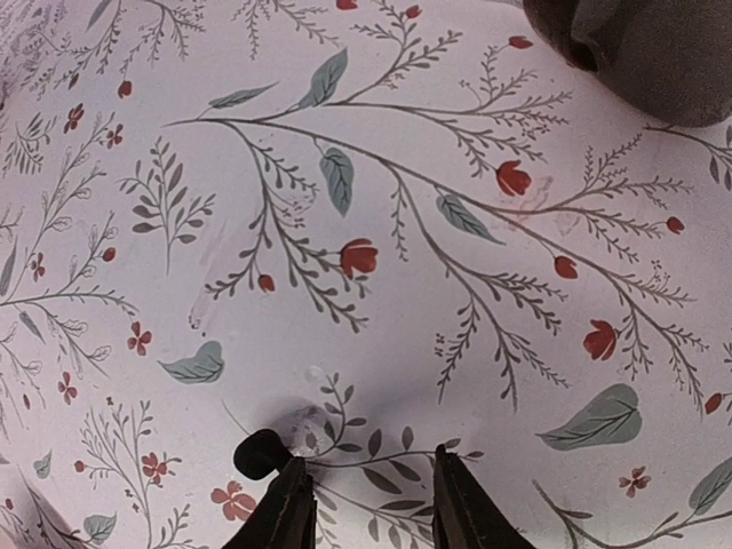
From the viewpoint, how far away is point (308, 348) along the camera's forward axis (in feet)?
0.378

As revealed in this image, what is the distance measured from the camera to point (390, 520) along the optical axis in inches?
4.07

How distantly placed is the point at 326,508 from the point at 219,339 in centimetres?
6.5

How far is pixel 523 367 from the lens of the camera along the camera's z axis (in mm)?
104

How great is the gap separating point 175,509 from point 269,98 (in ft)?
0.517

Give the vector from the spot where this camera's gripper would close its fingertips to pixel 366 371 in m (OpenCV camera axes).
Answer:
(-0.002, -0.023, 0.018)

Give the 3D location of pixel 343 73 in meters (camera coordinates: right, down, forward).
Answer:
(-0.008, -0.070, 0.126)

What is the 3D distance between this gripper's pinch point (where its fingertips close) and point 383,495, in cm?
2.0

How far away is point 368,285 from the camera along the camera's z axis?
0.376 feet

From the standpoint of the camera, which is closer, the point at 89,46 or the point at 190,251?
the point at 190,251

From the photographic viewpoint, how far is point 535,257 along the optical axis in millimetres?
107

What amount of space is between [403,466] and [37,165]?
231 millimetres

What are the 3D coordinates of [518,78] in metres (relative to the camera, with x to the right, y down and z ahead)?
(0.051, -0.066, 0.115)

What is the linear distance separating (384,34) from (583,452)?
156mm

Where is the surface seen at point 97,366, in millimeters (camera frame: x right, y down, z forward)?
(-110, 38, 130)

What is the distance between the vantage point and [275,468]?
11.0 cm

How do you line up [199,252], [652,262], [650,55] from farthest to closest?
1. [199,252]
2. [652,262]
3. [650,55]

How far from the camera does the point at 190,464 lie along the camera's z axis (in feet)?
0.384

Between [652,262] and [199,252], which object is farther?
[199,252]

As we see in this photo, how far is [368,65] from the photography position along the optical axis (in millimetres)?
125

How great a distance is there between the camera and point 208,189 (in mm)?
129

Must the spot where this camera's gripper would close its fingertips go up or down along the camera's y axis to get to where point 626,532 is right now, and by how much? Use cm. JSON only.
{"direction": "down", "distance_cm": 3.3}

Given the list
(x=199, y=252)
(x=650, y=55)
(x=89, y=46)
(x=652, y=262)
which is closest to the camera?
(x=650, y=55)

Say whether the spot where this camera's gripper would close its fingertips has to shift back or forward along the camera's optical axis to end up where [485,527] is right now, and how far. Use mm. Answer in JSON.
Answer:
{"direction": "back", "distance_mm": 34}

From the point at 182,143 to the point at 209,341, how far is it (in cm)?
7.7

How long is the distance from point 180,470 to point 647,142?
0.658 feet
